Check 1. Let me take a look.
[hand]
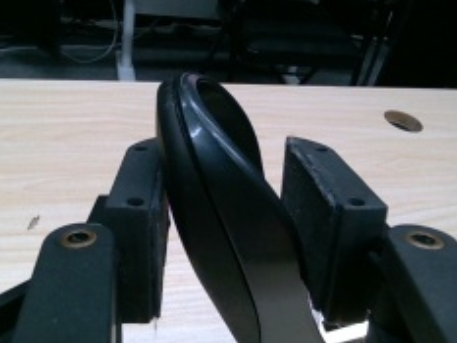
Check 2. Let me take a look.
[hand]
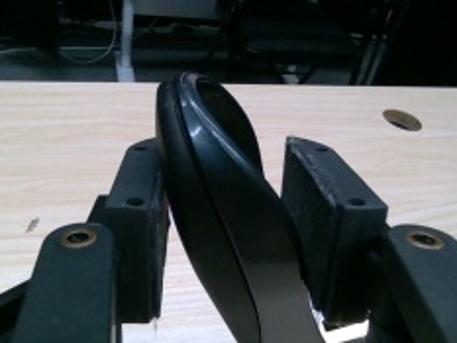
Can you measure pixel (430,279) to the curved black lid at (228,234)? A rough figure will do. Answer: 4 cm
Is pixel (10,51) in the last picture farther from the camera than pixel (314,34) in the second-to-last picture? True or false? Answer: True
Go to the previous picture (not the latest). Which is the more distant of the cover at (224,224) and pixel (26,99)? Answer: Pixel (26,99)
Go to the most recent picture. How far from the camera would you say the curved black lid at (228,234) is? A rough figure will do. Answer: 9 cm
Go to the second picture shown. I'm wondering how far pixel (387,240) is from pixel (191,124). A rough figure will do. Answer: 4 cm
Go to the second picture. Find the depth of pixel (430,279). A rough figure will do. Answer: 7 cm
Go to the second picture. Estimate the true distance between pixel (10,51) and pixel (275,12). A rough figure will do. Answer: 113 cm
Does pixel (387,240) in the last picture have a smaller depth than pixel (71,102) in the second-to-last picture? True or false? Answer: True
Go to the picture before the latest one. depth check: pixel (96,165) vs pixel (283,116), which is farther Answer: Pixel (283,116)
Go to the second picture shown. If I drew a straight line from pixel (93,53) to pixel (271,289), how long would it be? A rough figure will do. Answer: 196 cm
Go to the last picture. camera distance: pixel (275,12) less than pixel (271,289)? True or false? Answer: False
